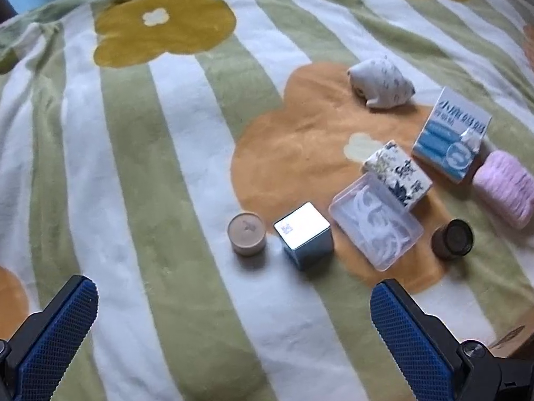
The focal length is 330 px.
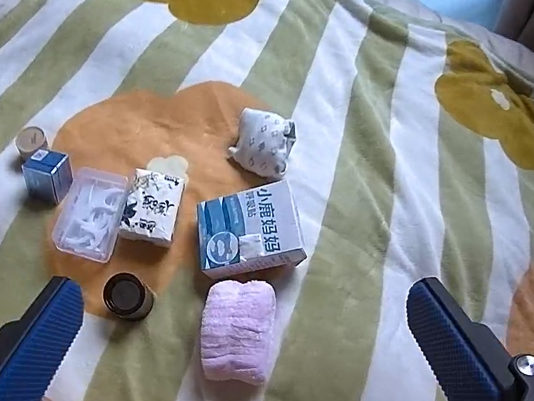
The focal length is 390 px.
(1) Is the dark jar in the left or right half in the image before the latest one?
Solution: right
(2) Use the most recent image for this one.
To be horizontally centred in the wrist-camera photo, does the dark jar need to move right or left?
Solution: right
